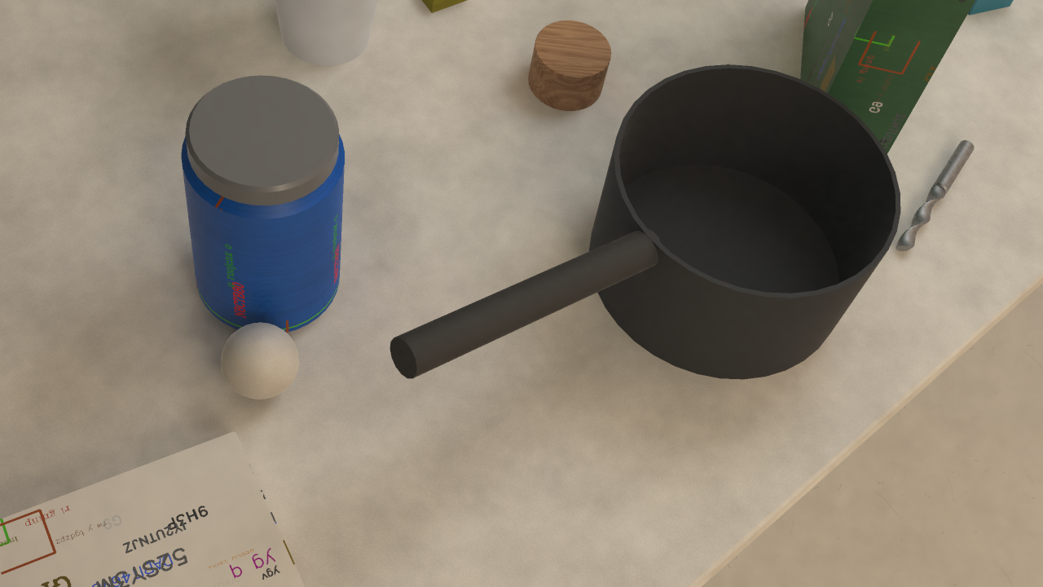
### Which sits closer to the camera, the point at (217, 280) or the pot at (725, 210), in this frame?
the point at (217, 280)

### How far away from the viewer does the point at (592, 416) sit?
78.4 cm

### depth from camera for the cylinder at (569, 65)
88.7 cm

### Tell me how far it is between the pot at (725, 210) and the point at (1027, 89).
27.7 cm

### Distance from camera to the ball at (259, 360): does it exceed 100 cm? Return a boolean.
false

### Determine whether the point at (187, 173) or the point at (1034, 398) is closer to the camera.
the point at (187, 173)

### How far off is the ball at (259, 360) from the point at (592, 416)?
19.5 cm

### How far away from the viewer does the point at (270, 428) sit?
75.2 cm

